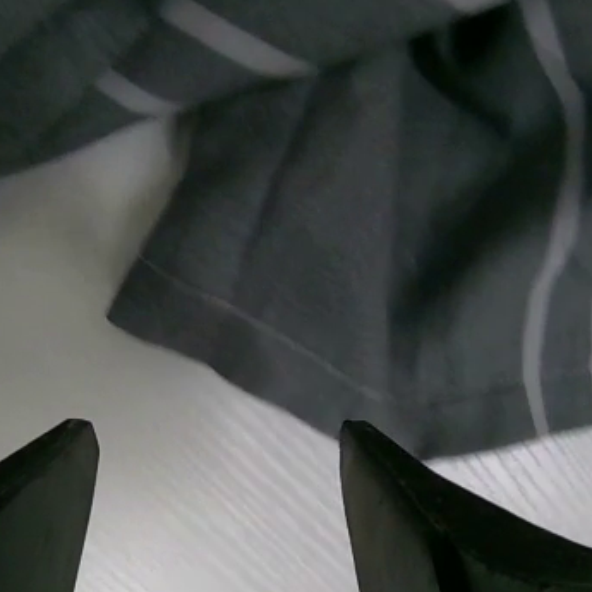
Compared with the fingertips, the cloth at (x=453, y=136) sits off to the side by 64 millimetres to the right.
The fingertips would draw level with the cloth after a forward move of 78 millimetres.
